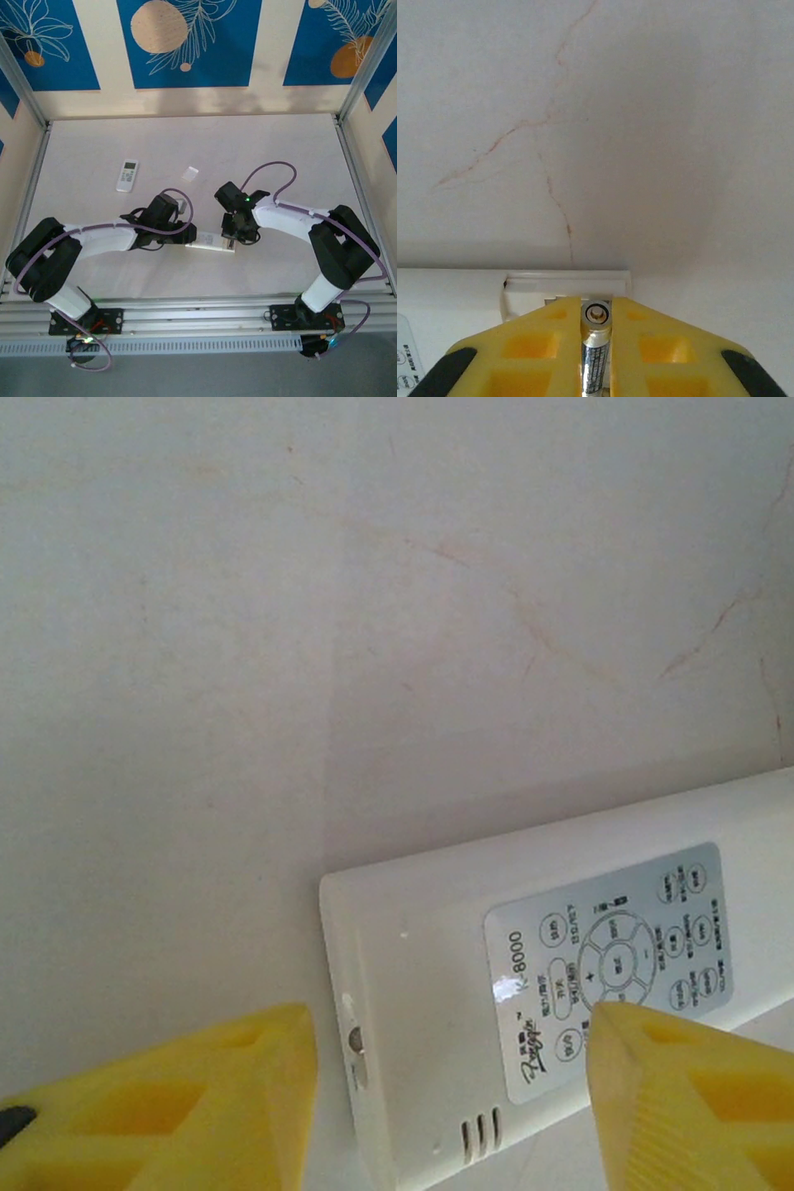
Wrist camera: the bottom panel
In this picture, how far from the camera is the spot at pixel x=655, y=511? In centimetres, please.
roughly 14.7 centimetres
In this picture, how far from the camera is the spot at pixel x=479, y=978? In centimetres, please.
roughly 10.7 centimetres
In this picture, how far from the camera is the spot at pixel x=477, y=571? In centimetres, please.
roughly 12.7 centimetres
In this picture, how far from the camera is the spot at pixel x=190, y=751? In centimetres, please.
roughly 10.5 centimetres
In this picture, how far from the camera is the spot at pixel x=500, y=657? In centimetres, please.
roughly 12.9 centimetres
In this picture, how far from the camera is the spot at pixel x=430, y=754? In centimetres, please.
roughly 12.2 centimetres
